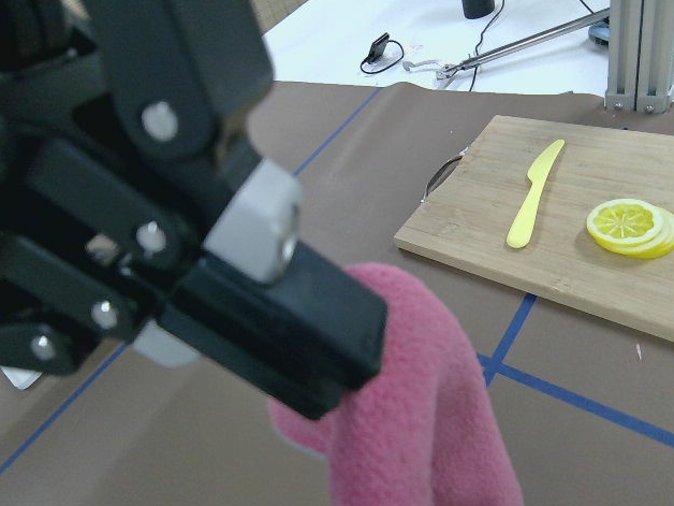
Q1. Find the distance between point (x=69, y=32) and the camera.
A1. I'd estimate 93 millimetres.

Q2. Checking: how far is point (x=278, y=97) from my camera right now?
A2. Depth: 957 millimetres.

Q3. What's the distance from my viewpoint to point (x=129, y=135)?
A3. 92 millimetres from the camera.

